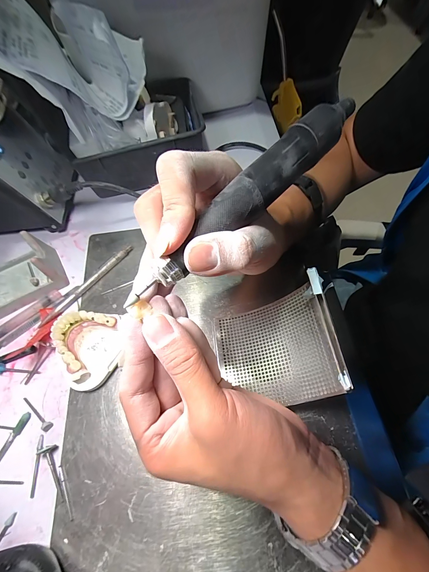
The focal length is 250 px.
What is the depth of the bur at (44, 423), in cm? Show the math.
Endpoints: (23, 398), (52, 427)
Physical size ~ 3.9 cm
Size in the image = sqrt((52 - 23)**2 + (427 - 398)**2) = 41 px
Depth = focal length * physical size / size in the image = 250 * 3.9 / 41 = 23.8 cm
